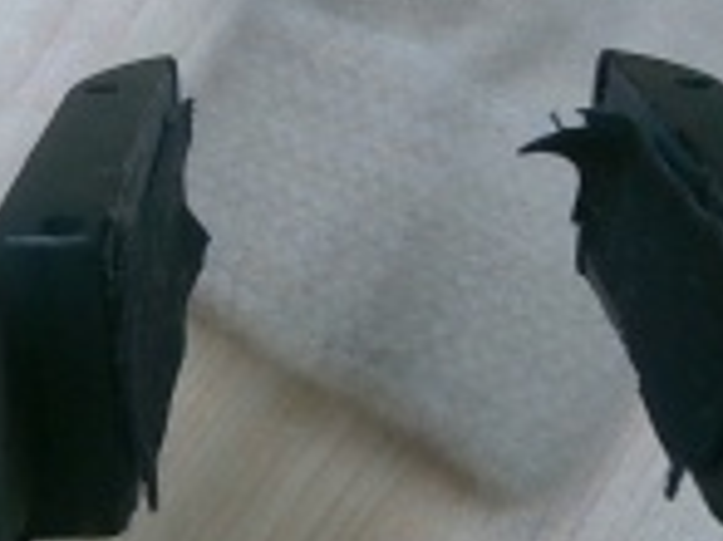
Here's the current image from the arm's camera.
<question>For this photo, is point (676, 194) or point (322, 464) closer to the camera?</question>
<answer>point (676, 194)</answer>
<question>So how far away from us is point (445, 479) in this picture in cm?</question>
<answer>16.0 cm</answer>
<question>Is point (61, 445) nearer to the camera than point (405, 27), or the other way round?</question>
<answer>point (61, 445)</answer>
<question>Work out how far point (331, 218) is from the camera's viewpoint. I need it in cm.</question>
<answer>16.9 cm</answer>
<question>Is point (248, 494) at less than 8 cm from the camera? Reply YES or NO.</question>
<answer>NO</answer>
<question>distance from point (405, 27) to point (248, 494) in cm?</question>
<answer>7.9 cm</answer>
